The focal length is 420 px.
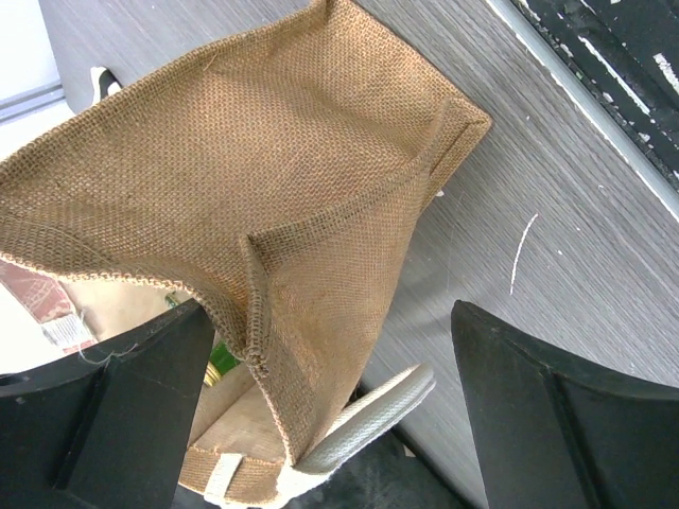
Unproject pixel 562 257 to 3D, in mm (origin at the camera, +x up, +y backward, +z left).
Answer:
(0, -276, -149)

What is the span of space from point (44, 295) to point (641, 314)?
1.426 ft

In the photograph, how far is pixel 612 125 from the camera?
21.0 cm

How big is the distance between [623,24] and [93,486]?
0.819 feet

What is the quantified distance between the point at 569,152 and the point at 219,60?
0.200 meters

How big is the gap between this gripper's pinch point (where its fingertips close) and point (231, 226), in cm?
6.8

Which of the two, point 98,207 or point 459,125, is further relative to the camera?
point 459,125

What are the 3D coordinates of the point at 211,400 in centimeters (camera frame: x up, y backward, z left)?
(-13.9, -40.1, 12.4)

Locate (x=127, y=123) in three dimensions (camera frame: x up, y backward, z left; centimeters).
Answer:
(6.2, -19.2, 9.8)

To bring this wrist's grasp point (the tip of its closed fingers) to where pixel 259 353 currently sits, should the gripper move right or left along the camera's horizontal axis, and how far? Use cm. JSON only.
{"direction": "left", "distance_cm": 2.5}

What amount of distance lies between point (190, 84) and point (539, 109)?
0.189m

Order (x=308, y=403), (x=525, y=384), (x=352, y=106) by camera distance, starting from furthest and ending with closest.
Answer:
(x=352, y=106), (x=308, y=403), (x=525, y=384)

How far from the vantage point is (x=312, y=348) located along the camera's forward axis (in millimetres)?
182

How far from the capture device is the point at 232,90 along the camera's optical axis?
0.225m

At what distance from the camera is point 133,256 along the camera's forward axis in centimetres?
16.5

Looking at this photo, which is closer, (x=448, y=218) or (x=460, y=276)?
(x=448, y=218)

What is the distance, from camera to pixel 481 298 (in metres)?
0.352

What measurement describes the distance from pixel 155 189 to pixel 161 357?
0.362 ft

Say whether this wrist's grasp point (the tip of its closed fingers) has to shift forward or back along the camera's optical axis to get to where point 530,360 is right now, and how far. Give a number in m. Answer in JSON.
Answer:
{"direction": "back", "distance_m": 0.060}

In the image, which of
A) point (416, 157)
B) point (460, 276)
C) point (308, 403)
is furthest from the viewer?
point (460, 276)

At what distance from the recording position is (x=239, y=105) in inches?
8.75

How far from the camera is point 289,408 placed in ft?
0.515

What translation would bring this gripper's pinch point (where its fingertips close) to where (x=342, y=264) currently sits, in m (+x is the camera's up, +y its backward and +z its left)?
(0.013, -0.039, -0.003)

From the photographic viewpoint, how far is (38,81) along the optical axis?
769 millimetres

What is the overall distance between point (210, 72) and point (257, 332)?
152 mm

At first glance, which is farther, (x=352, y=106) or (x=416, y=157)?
(x=352, y=106)

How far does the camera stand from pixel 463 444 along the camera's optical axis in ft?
1.785
